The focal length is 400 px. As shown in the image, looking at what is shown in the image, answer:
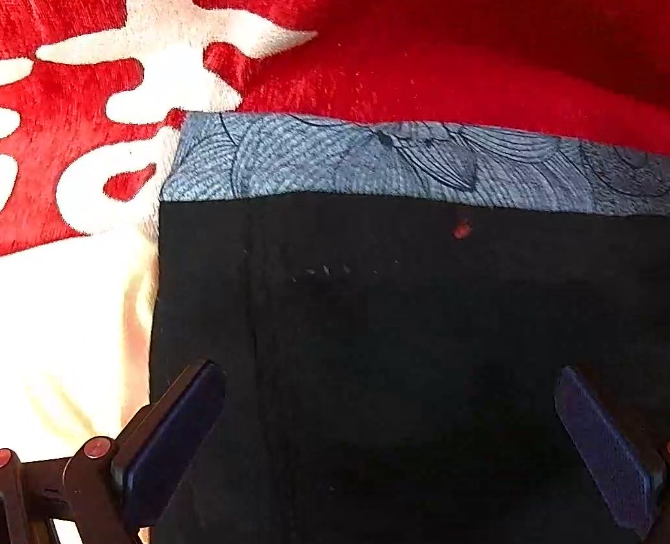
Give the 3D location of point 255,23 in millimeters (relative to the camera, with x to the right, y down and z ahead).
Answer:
(-44, -124, 173)

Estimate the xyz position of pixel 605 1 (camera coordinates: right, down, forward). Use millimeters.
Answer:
(140, -145, 141)

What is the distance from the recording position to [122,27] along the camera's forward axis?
0.169 meters

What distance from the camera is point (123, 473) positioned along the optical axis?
0.069 m

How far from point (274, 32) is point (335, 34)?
3.2 cm

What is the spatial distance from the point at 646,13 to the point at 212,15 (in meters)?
0.241

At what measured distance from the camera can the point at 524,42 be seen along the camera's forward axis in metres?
0.174

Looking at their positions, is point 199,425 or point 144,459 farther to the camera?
point 199,425

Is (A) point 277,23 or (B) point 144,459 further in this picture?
(A) point 277,23

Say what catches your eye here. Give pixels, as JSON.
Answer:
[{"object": "pants", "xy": [418, 322]}]

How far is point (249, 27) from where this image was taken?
0.574 ft

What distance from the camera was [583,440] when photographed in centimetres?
8.2

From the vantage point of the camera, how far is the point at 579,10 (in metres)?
0.150

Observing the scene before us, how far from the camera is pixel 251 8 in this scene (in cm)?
16.9

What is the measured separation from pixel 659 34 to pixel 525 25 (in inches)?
3.77

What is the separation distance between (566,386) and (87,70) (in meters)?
0.275

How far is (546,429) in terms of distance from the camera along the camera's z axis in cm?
14.9
